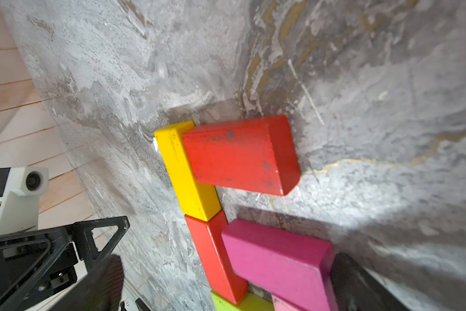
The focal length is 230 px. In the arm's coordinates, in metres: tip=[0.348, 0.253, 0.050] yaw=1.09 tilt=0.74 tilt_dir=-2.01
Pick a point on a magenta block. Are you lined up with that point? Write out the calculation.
Magenta block: at (275, 265)
Going straight down, the gripper lands at: (279, 214)
Gap right in the picture ≈ 0.009 m
Gap up in the picture ≈ -0.015 m
Picture right, in the arm's axes = (cos(yaw), sin(yaw)) = (cos(1.09), sin(1.09)) = (0.462, 0.887)
Picture up, in the arm's axes = (-sin(yaw), cos(yaw)) = (-0.887, 0.462)
Move = gap right * picture right + gap up * picture up = 0.009 * (0.462, 0.887) + (-0.015) * (-0.887, 0.462) = (0.017, 0.001) m
New position = tip + move = (0.348, 0.253) + (0.017, 0.001) = (0.365, 0.254) m
Length of the move = sqrt(0.017^2 + 0.001^2) = 0.017 m
Lined up (within 0.02 m)? 0.017 < 0.02, so yes
